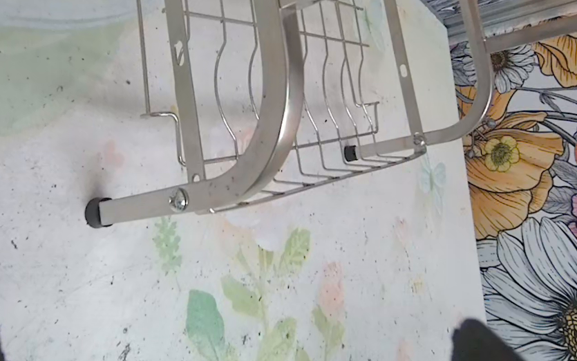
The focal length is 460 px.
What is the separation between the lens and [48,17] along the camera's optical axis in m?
0.24

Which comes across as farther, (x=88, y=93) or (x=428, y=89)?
(x=428, y=89)

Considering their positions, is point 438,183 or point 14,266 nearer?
point 14,266

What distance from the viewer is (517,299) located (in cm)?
87.7

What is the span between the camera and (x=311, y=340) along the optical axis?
16.80 inches

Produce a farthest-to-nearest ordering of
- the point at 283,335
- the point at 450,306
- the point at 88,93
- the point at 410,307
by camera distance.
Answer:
the point at 450,306, the point at 410,307, the point at 283,335, the point at 88,93

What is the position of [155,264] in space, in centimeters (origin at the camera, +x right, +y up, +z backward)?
(-8.5, -4.7, -29.7)

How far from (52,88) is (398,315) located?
1.465 feet

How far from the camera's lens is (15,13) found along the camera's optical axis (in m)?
0.23

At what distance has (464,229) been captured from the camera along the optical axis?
79.2 centimetres

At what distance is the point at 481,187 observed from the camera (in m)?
0.92

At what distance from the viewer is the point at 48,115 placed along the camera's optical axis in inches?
9.51

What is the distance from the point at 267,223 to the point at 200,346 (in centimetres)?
10.7

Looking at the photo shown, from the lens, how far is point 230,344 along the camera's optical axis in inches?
13.63

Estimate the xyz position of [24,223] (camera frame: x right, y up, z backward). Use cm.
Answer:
(-13.5, -2.0, -23.0)

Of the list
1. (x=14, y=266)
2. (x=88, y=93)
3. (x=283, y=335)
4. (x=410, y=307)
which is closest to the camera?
(x=14, y=266)

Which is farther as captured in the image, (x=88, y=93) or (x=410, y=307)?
(x=410, y=307)

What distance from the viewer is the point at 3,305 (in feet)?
0.72

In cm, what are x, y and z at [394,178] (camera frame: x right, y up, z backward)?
(12.8, 0.8, -61.0)

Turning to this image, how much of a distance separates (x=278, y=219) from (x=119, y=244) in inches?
6.18

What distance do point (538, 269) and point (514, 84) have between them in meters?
0.30

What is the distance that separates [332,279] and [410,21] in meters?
0.45

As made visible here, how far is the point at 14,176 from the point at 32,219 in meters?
0.02
